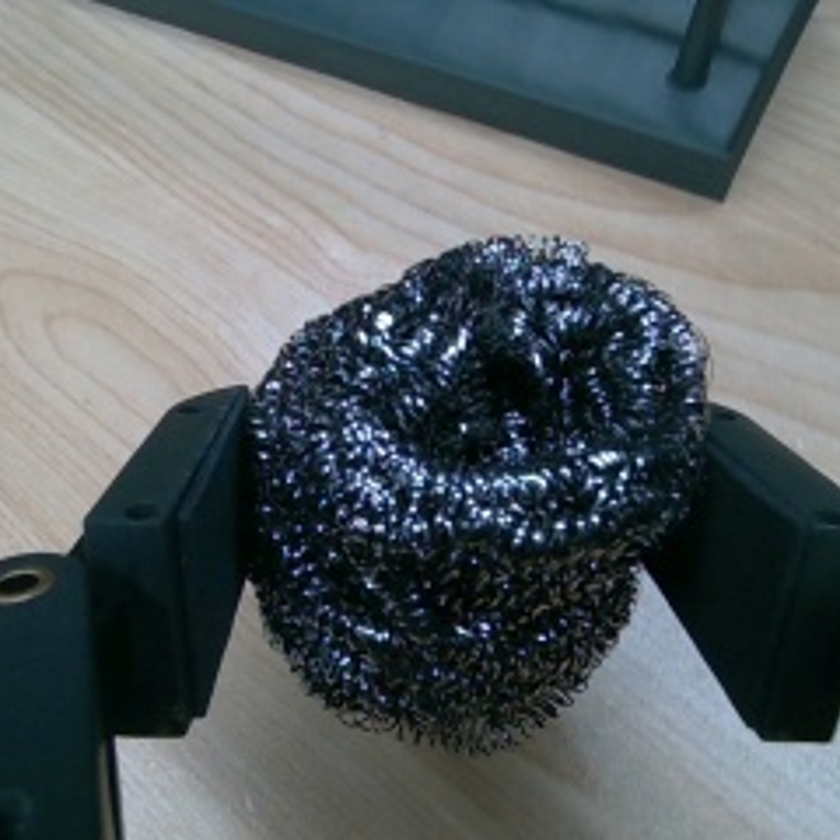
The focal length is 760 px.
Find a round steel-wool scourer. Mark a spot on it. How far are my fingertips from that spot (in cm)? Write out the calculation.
Where the fingertips would meet: pixel (447, 464), depth ~ 11.2 cm
Round steel-wool scourer: pixel (477, 411), depth ~ 8.6 cm
Ahead = object depth - fingertip depth = 8.6 - 11.2 = -2.6 cm
Right of the fingertips ~ 0.1 cm
Down from the fingertips ~ -0.7 cm
Total distance = sqrt(ahead**2 + right**2 + down**2) = sqrt((-2.6)**2 + 0.1**2 + (-0.7)**2) = 2.7 cm
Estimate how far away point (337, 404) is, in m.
0.083
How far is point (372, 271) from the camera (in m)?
0.186
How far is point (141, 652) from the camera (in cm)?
7.3
